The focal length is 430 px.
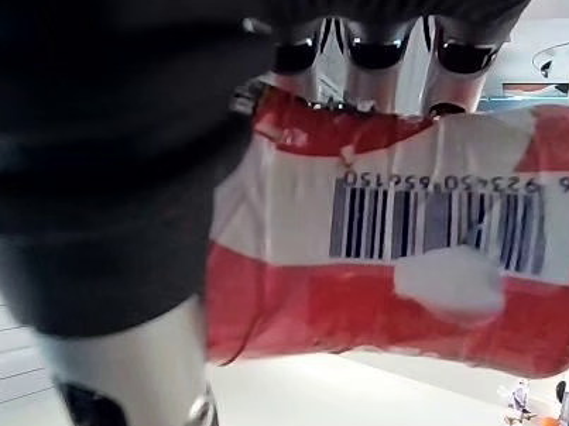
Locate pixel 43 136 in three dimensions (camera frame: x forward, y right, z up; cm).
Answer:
(5.1, -2.8, 0.9)

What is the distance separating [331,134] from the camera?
0.304 feet

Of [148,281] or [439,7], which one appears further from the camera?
[439,7]

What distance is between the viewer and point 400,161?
0.293 ft

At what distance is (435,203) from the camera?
8.6 cm

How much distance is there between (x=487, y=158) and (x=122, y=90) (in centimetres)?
7.0

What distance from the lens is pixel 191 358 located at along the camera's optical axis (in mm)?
73

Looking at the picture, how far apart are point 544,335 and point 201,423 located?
70 mm

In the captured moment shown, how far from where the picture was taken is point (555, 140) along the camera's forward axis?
83 mm

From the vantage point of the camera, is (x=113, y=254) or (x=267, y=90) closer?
(x=113, y=254)

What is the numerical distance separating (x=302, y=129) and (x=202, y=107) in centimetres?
4.0

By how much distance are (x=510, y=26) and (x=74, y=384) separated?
112 millimetres

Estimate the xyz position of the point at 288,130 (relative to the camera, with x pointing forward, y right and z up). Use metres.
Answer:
(0.092, 0.001, 0.018)

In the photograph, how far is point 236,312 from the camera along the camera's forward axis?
0.280 feet

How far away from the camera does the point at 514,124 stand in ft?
0.290

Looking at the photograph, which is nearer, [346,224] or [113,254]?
[113,254]

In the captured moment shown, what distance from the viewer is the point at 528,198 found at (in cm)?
8.2

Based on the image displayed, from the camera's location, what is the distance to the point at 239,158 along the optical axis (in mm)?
64

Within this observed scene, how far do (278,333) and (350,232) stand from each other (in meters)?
0.026

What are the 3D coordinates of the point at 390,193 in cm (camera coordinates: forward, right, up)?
(8.8, 2.2, 0.4)

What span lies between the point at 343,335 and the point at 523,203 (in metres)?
0.044
